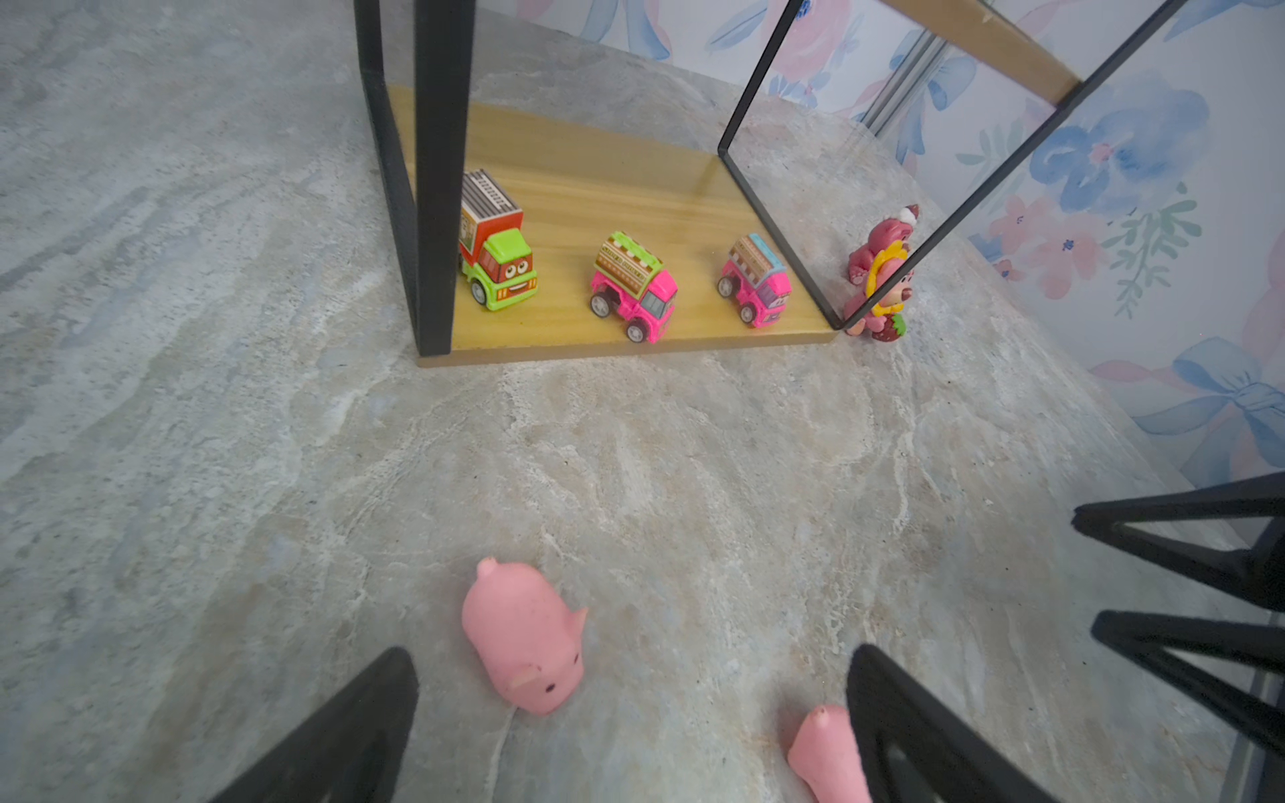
I need the length of the pink truck seen at column 756, row 277. Use centimetres. Tell me briefly.

About 5.0 centimeters, I think.

Depth estimate for the pink truck seen at column 756, row 277, please. Use centimetres. Tell me briefly.

The camera is 28.3 centimeters from the pink truck seen at column 756, row 277.

